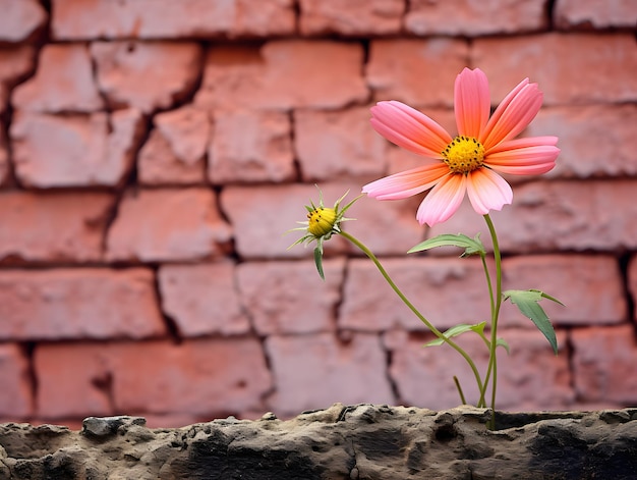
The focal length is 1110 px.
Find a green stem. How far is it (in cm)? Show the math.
Location: (494, 318)
Opposite edges: (487, 214), (491, 428)
Size in the image = √((491 - 487)² + (428 - 214)²) = 214 px
Actual size ≈ 9.5 cm
Depth = focal length · actual size / size in the image = 1110 · 9.5 / 214 = 49.3 cm
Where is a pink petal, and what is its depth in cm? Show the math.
Location: (406, 182)
Opposite edges: (363, 193), (448, 170)
Size in the image = √((448 - 363)² + (193 - 170)²) = 88 px
Actual size ≈ 3.6 cm
Depth = focal length · actual size / size in the image = 1110 · 3.6 / 88 = 45.4 cm
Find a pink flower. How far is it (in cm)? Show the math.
Location: (464, 150)
Opposite edges: (362, 189), (556, 138)
Size in the image = √((556 - 362)² + (189 - 138)²) = 201 px
Actual size ≈ 8.2 cm
Depth = focal length · actual size / size in the image = 1110 · 8.2 / 201 = 45.3 cm
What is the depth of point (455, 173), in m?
0.461
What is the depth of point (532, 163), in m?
0.441
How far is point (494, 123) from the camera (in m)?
0.456
